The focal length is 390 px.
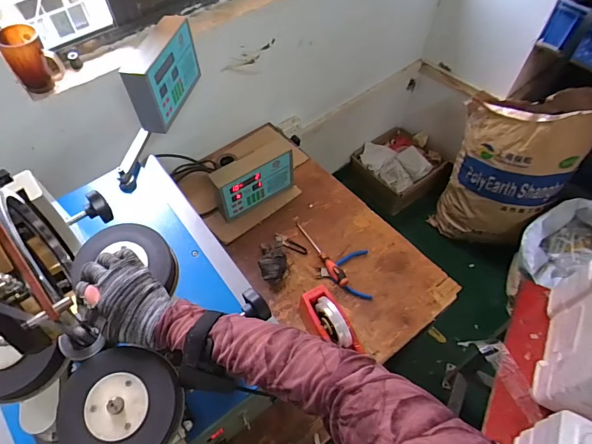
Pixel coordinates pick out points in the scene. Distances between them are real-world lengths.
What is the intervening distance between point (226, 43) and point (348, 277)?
2.235ft

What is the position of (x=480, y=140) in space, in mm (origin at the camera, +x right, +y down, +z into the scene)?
(627, -280, 1402)

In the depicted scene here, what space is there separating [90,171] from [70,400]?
2.165ft

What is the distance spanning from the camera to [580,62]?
1.273m

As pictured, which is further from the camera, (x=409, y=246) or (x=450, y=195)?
(x=450, y=195)

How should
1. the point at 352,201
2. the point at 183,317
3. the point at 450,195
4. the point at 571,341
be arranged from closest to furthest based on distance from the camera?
the point at 183,317 < the point at 571,341 < the point at 352,201 < the point at 450,195

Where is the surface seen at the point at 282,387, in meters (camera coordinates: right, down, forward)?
(-0.014, 0.163, 0.385)

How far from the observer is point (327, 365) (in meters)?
0.365

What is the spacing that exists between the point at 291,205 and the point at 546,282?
2.966ft

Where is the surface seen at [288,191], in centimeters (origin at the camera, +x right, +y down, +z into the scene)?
(-2.2, -8.6, 112.9)

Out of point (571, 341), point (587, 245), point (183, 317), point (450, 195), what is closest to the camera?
point (183, 317)

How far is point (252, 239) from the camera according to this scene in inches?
41.19

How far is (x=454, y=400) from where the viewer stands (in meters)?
1.212

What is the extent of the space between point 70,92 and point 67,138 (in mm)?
107

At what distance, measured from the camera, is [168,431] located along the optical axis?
439 mm

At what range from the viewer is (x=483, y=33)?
1396mm

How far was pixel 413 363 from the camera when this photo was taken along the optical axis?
1534 millimetres

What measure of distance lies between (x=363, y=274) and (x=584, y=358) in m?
0.439

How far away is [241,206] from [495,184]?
37.03 inches

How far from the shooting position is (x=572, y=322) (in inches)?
32.06

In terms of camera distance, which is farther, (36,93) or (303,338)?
(36,93)

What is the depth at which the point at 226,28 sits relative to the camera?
97.8 centimetres

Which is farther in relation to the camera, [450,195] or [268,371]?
[450,195]
